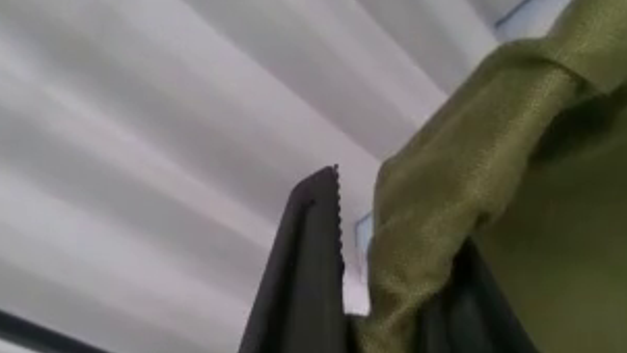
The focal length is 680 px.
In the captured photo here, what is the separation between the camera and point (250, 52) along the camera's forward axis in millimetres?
1228

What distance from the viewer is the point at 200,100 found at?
1.245 m

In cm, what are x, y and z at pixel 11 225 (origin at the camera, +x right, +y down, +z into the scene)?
(-50.8, 8.3, 111.9)

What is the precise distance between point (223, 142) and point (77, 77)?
31.0 centimetres

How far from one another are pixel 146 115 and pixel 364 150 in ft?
1.605

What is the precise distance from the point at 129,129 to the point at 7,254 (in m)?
0.301

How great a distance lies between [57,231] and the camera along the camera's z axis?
1.167 metres

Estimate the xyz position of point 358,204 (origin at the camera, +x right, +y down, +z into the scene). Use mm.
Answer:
(96, 62, 1446)

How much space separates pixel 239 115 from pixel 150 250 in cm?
31.0

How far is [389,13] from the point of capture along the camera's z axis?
135.4 cm

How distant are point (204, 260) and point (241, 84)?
1.203 feet

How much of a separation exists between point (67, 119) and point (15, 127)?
81mm

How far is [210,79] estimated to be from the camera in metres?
1.233

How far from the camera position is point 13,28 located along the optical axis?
1001mm

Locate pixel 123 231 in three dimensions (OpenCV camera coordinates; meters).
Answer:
(-0.349, 0.102, 1.229)

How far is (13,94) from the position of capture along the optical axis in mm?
1039

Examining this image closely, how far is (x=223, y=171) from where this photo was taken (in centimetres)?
129.3

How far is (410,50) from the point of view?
142.7 centimetres
